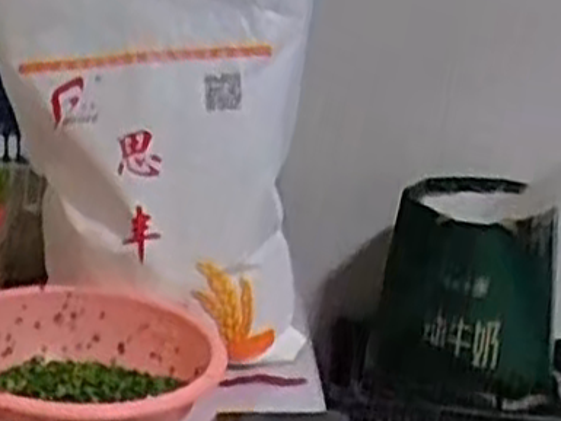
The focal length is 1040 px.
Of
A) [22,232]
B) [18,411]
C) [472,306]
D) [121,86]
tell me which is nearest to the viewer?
[18,411]

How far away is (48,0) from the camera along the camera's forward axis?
1.261m

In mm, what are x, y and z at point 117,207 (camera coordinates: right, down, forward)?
(-192, -3, 1220)

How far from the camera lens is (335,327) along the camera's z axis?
2.166 m

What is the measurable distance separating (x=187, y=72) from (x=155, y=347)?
12.85 inches

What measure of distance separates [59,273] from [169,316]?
0.188 metres

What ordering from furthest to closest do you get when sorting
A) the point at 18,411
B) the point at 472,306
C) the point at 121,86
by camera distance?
the point at 472,306
the point at 121,86
the point at 18,411

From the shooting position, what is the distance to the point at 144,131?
1.209 m

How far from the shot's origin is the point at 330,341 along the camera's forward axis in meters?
2.226

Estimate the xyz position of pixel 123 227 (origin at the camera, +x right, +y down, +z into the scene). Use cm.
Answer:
(-18.6, 2.1, 122.1)

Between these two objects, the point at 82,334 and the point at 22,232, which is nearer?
the point at 82,334

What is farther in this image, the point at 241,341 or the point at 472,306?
the point at 472,306

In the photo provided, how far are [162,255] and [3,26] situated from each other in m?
0.349

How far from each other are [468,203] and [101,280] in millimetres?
856

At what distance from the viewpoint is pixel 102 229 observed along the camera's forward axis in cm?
123.5

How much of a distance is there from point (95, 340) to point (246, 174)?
0.874 ft

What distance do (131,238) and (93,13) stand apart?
0.923 feet

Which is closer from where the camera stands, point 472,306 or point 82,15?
point 82,15

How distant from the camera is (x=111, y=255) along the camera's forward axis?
1228 millimetres

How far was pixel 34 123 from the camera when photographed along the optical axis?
1260 mm

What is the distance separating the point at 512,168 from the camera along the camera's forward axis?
2.126 m

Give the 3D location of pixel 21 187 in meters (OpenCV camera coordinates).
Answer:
(-0.420, -0.038, 1.668)

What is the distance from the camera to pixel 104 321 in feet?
4.013
